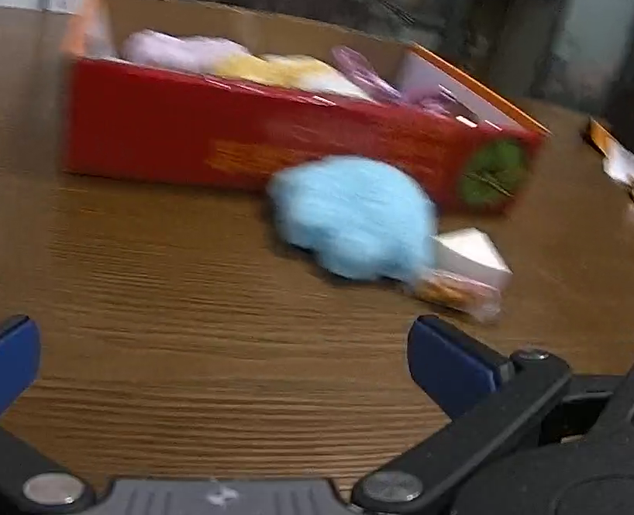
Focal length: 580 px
Between the spot at pixel x=146, y=342 and the spot at pixel x=586, y=22, the greater distance from the camera belongs to the spot at pixel x=586, y=22.
The z-distance from the camera to the spot at pixel x=514, y=291 is 33.2 cm.
In the comparison between the spot at pixel x=546, y=392 and the spot at pixel x=492, y=221, the closer to the camera is the spot at pixel x=546, y=392.
Measured from the camera, the spot at pixel x=596, y=91 is 253.6 cm away.
